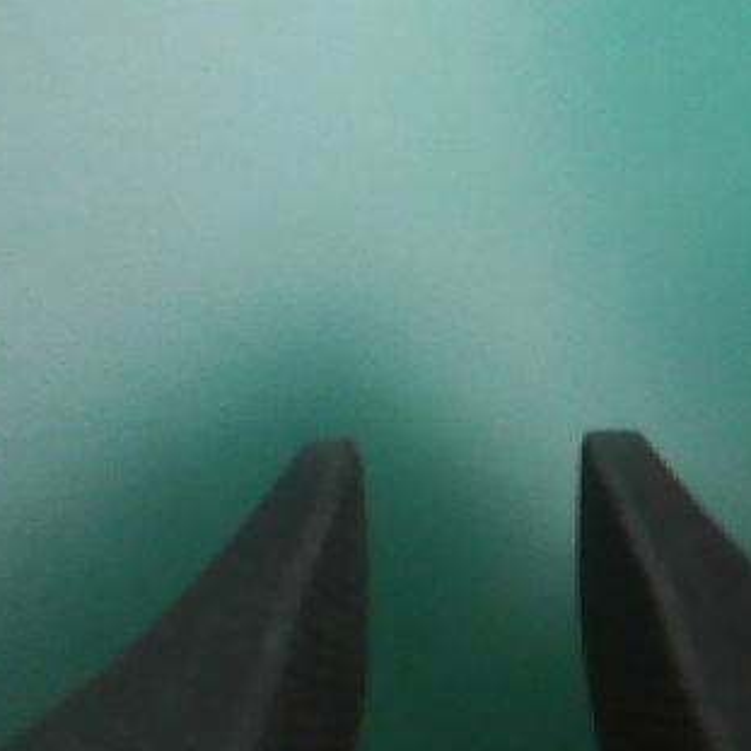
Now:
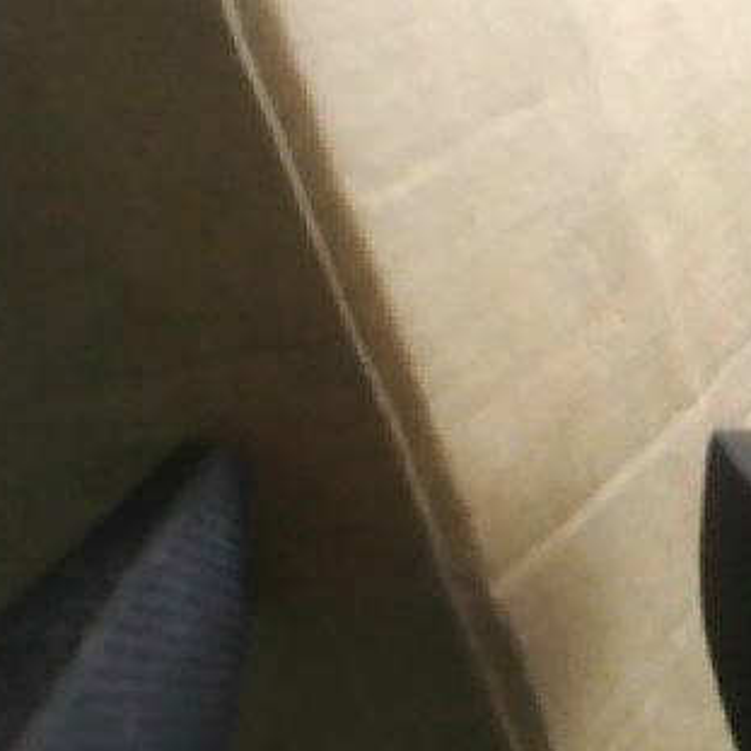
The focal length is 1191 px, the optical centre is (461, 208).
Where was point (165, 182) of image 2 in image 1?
out of view
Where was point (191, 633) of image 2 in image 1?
on the gripper
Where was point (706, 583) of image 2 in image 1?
on the gripper
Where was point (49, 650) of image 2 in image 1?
on the gripper
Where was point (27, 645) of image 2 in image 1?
on the gripper
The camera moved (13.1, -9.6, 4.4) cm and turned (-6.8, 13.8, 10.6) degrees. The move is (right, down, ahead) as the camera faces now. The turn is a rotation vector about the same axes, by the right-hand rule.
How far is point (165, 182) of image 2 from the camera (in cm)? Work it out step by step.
In image 1: out of view, so can't triangulate
Estimated depth ≈ 10.8 cm
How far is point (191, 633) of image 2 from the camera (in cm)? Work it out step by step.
In image 1: it moves with the camera, so can't triangulate
Estimated depth ≈ 9.9 cm
